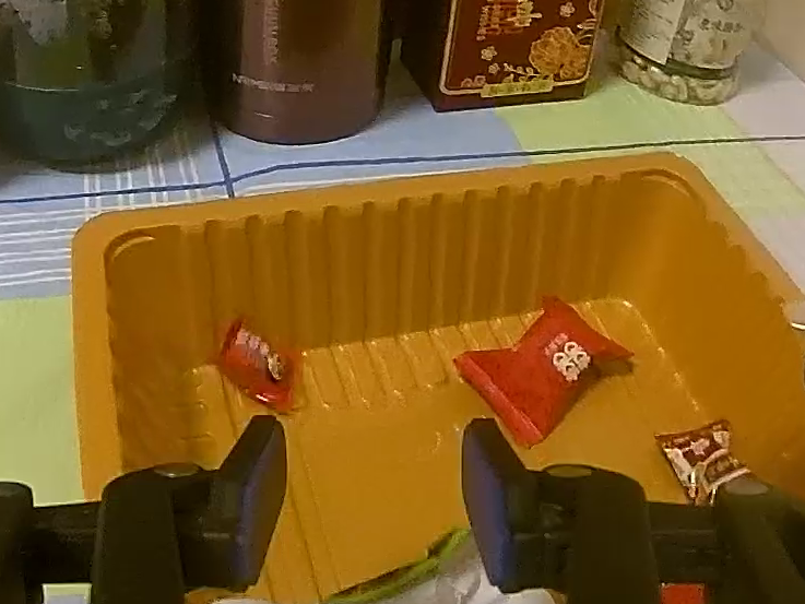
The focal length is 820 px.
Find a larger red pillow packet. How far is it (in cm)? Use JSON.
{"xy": [544, 366], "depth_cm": 31.4}
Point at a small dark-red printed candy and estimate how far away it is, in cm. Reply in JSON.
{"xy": [706, 466], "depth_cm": 29.3}
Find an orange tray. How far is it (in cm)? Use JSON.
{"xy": [400, 213], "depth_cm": 32.4}
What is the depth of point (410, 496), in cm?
29.0
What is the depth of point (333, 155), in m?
0.446
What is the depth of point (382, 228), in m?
0.323
